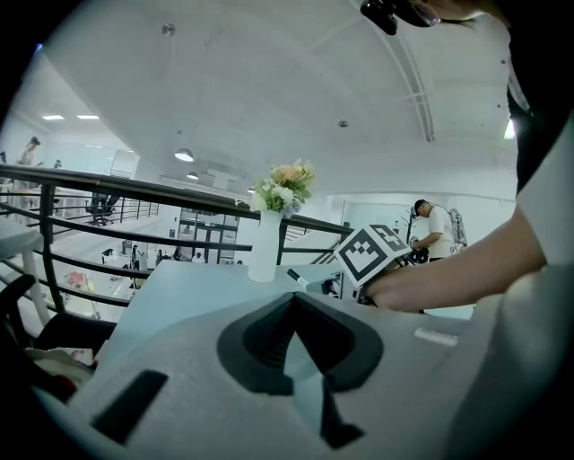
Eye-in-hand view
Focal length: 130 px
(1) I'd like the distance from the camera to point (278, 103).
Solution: ~2.5 meters
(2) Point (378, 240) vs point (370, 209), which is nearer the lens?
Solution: point (378, 240)
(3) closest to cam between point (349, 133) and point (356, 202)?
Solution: point (349, 133)
